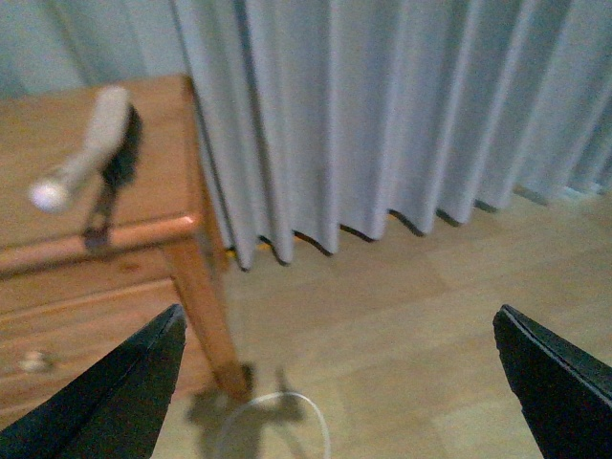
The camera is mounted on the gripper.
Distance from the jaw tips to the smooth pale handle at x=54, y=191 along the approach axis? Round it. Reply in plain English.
Along where the gripper points, the separation between its tips and the smooth pale handle at x=54, y=191 is 16 cm.
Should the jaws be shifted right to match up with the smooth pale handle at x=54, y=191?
No.
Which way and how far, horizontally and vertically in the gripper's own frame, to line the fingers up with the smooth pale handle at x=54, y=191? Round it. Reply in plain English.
The sideways and vertical offset from the gripper's axis to the smooth pale handle at x=54, y=191 is 18 cm left and 4 cm down.
